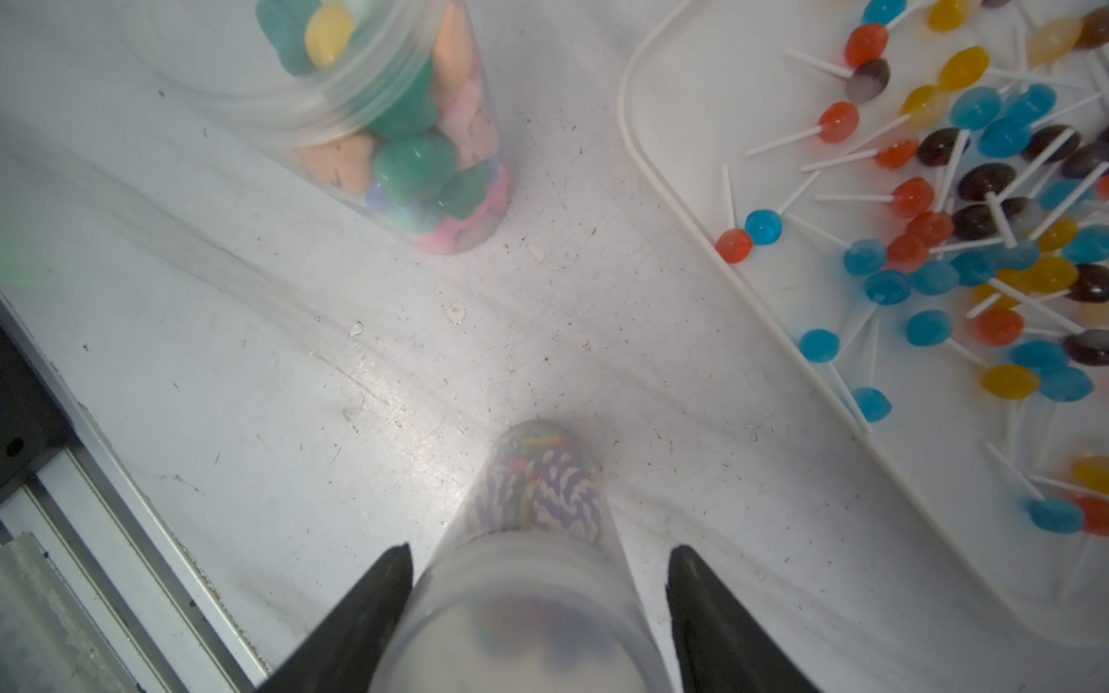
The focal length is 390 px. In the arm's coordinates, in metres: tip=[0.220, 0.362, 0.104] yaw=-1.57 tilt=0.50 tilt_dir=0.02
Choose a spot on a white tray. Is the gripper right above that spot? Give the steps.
White tray: pixel (714, 92)
Going straight down, the gripper lands at: (543, 468)
Gap right in the picture ≈ 0.075 m
Gap up in the picture ≈ 0.159 m
Picture right, in the arm's axes = (cos(yaw), sin(yaw)) = (cos(-1.57), sin(-1.57)) = (0.001, -1.000)
Picture up, in the arm's axes = (-sin(yaw), cos(yaw)) = (1.000, 0.001)
Move = gap right × picture right + gap up × picture up = 0.075 × (0.001, -1.000) + 0.159 × (1.000, 0.001) = (0.159, -0.075) m
Target = tip + move = (0.220, 0.362) + (0.159, -0.075) = (0.379, 0.287) m
Distance to move = √(0.159² + (-0.075)²) = 0.176 m
Lined up (within 0.02 m)? 0.176 ≥ 0.02, so no
